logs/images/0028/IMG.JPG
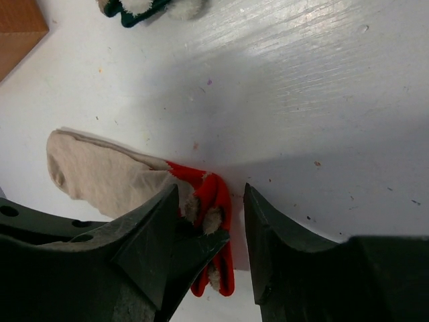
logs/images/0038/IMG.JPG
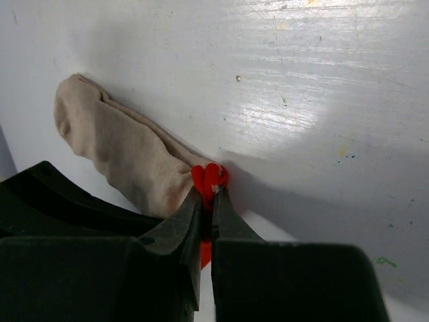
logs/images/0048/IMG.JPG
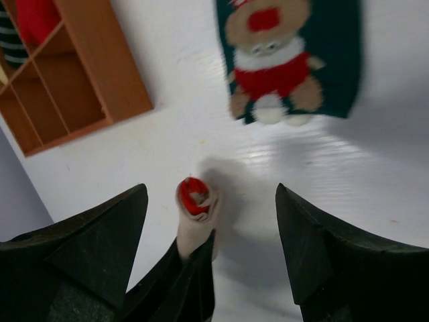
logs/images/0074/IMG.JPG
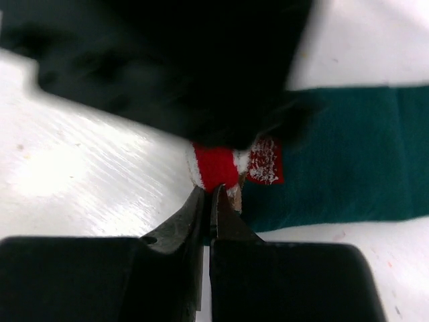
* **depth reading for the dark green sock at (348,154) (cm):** 16.4
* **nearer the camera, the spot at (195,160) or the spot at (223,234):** spot at (223,234)
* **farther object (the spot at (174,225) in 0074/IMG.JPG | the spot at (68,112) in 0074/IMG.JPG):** spot at (68,112) in 0074/IMG.JPG
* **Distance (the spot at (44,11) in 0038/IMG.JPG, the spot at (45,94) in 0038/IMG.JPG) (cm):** 9.3
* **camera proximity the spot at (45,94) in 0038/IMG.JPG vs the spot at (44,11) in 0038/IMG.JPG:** spot at (44,11) in 0038/IMG.JPG
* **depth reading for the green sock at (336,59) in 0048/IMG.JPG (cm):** 14.7
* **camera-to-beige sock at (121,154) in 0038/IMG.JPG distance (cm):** 19.8
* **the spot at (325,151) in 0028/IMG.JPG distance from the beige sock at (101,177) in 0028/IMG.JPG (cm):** 20.0
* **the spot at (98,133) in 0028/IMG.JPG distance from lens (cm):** 22.4
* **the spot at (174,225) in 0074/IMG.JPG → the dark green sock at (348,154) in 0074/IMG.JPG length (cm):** 12.4
